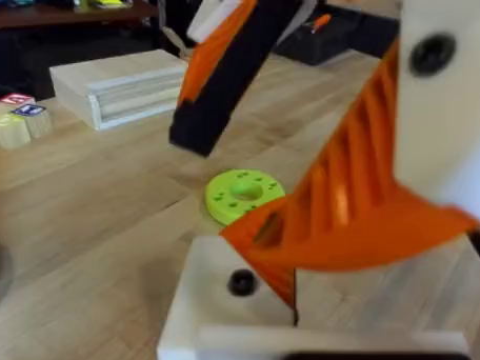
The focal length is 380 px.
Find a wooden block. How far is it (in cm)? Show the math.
Pixel: (35, 114)
Opposite edges: (26, 126), (47, 110)
Apparent size = sqrt((47 - 26)^2 + (126 - 110)^2) = 26 px
True size ≈ 3.3 cm
Depth = focal length * true size / apparent size = 380 * 3.3 / 26 = 48.2 cm
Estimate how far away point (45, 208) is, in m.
0.401
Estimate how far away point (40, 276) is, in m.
0.334
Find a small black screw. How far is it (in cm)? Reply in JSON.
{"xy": [243, 283], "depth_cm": 8.3}
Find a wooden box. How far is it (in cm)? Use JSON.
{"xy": [115, 90], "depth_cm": 55.2}
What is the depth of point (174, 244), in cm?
38.3
